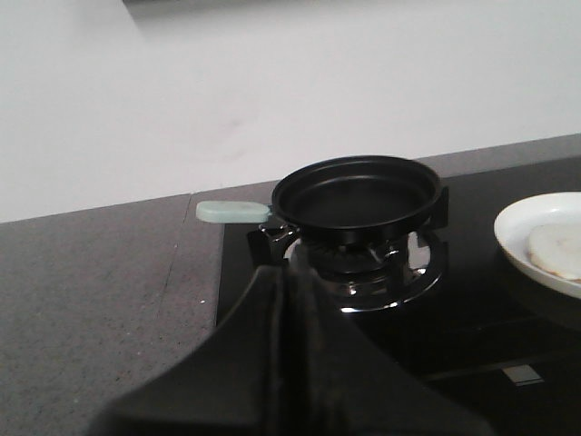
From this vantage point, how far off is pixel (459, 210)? 0.546 metres
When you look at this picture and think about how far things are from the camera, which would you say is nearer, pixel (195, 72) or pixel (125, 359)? pixel (125, 359)
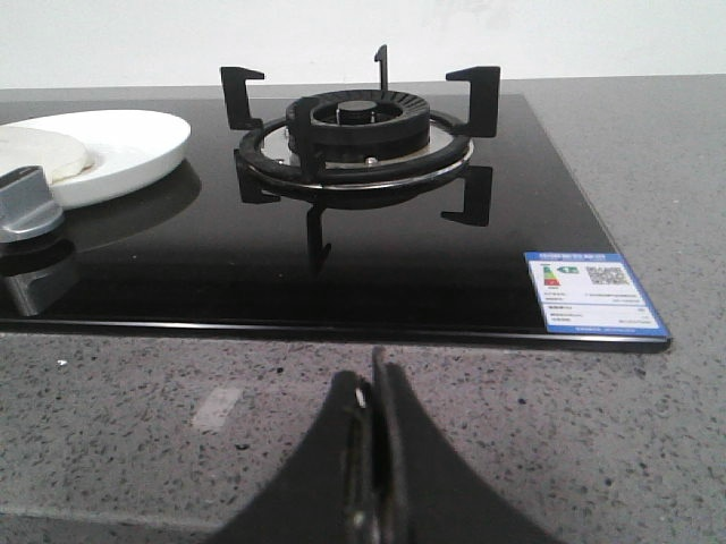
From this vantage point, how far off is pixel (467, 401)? 0.206 metres
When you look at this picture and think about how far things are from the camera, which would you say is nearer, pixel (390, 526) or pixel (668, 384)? pixel (390, 526)
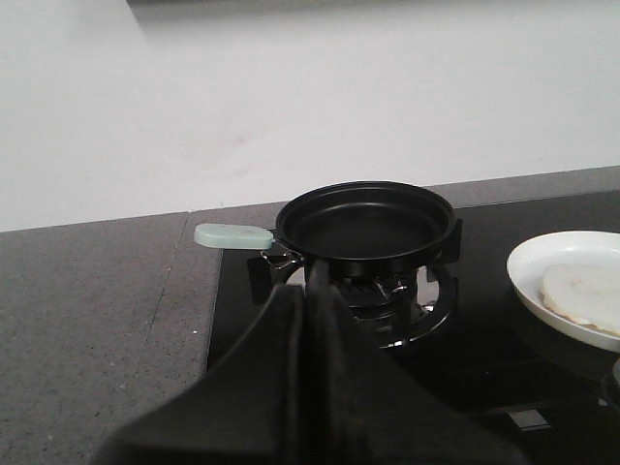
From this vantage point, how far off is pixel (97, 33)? 0.603 metres
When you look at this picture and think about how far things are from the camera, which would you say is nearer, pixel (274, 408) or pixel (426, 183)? pixel (274, 408)
